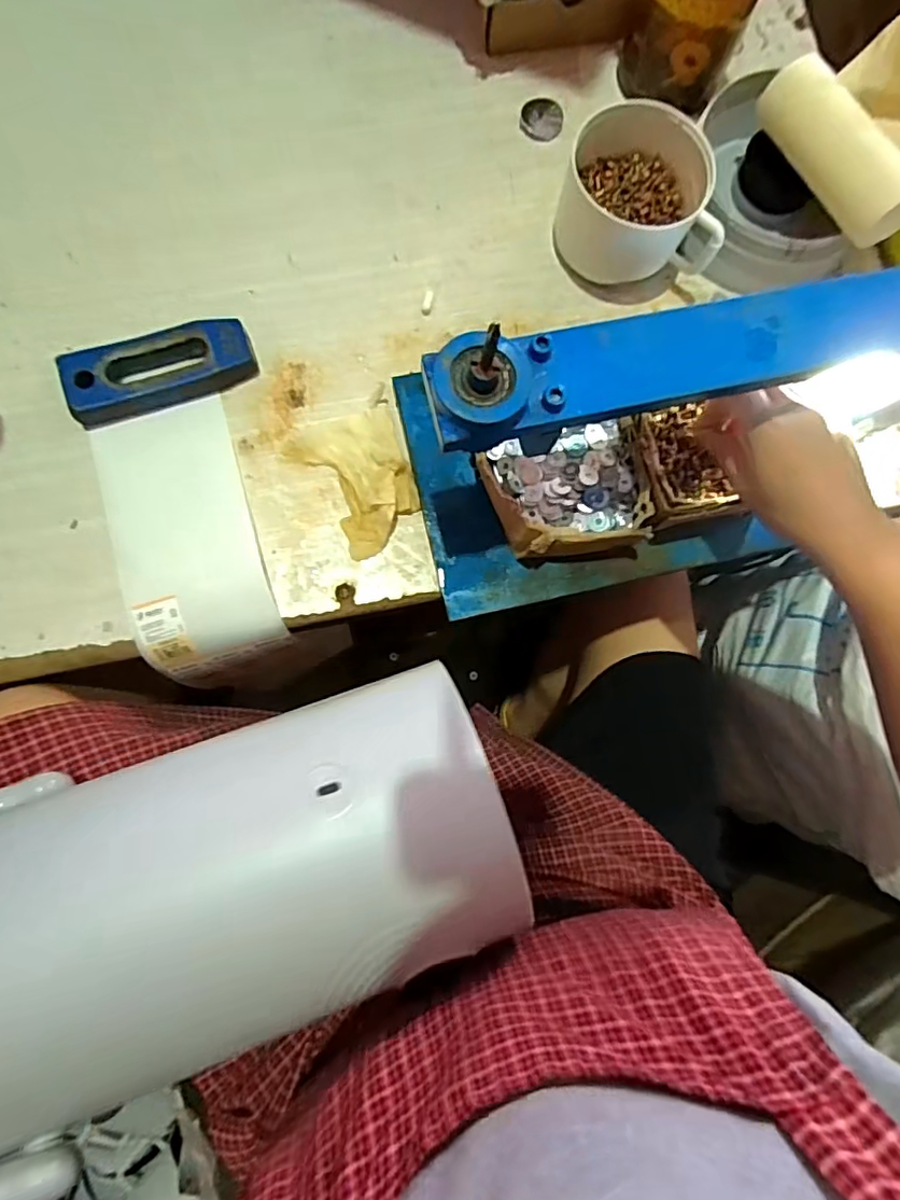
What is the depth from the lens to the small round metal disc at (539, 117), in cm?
55.5
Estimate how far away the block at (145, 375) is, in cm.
48.3
